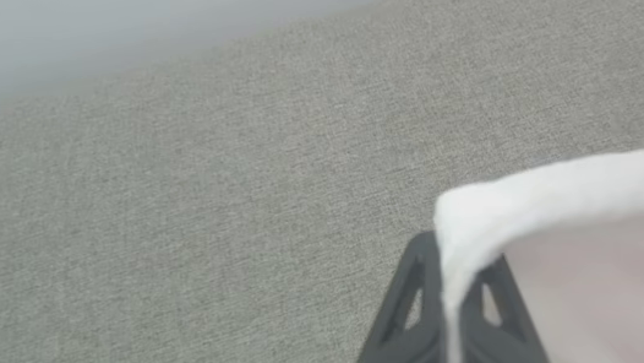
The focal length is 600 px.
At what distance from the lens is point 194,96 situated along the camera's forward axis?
367 millimetres

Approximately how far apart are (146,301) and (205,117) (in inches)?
4.31

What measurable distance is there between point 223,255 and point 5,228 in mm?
119

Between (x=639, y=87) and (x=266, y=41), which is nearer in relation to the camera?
(x=639, y=87)

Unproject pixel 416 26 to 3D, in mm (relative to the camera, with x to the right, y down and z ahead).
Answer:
(55, -91, 355)

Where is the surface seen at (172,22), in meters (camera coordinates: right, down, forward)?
(-0.121, -0.133, 0.556)

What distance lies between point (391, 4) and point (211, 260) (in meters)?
0.194

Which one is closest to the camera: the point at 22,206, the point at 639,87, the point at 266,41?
the point at 639,87

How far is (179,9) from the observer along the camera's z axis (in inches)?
21.56

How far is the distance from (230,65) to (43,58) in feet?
0.856

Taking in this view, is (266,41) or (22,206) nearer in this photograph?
(22,206)

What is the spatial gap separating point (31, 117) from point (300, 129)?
0.560 ft

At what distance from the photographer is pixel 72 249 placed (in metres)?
0.312

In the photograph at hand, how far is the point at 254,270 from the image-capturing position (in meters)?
0.275

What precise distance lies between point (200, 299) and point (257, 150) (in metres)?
0.082

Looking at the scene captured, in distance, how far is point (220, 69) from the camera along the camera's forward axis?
37.9cm

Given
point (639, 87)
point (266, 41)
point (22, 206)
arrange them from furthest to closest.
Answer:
1. point (266, 41)
2. point (22, 206)
3. point (639, 87)

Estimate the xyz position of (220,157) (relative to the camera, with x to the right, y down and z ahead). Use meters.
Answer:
(-0.048, -0.012, 0.325)

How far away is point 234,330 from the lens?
26.0cm

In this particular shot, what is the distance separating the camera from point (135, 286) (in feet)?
0.946

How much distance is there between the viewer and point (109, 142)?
35.7cm

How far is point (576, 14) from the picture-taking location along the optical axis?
0.324m
